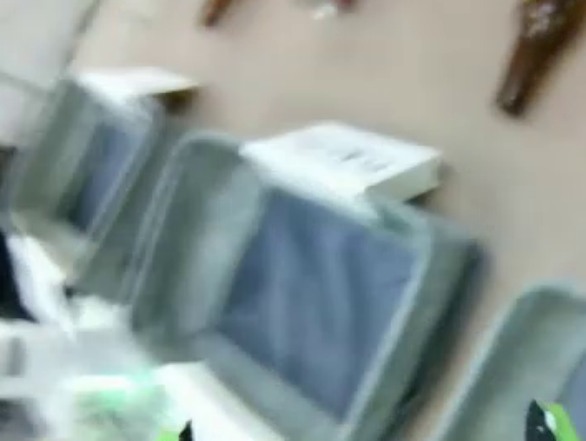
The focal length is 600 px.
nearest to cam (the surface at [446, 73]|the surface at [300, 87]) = surface at [446, 73]
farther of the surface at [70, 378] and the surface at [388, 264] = surface at [70, 378]
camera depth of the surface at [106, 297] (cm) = 61
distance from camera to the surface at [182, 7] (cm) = 80
